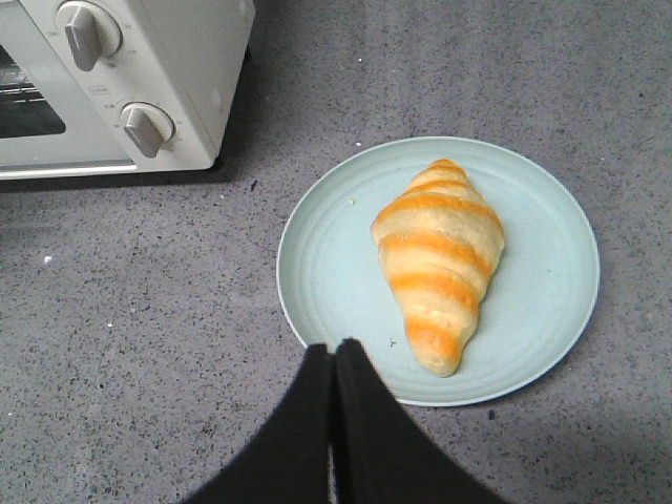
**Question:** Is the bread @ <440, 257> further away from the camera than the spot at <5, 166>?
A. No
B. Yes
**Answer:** A

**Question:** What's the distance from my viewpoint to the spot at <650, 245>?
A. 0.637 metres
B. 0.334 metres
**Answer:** B

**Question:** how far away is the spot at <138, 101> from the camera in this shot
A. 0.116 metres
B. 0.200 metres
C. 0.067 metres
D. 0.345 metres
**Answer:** D

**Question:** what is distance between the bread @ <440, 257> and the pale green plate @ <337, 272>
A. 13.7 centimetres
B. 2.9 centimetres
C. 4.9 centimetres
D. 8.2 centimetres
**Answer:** D

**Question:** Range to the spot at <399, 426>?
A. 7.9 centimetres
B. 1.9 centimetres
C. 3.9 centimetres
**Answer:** A

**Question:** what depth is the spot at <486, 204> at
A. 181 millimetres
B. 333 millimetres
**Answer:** B

